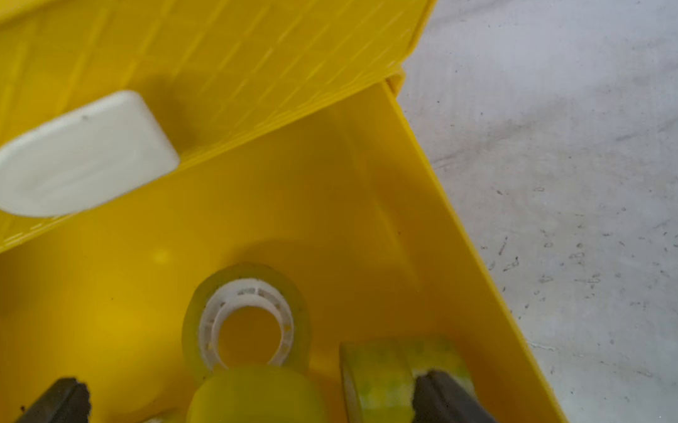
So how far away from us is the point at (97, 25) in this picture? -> 6.0 centimetres.
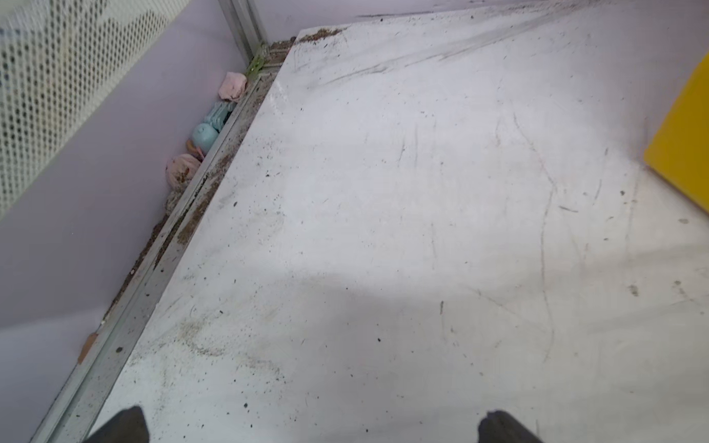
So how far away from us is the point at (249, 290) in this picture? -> 24.1 centimetres.
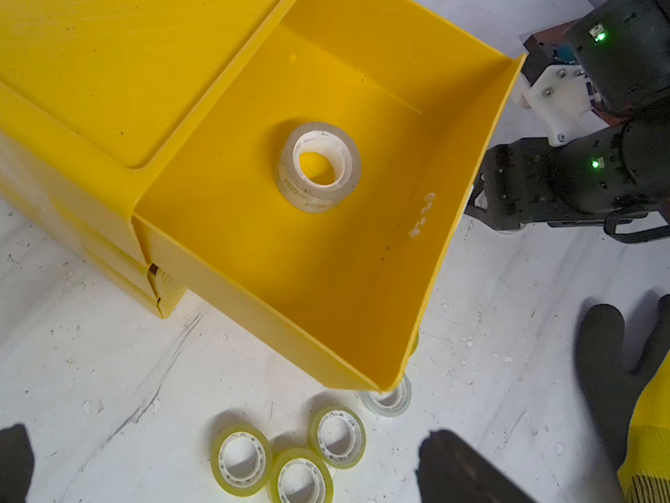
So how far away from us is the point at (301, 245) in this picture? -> 23.4 centimetres.
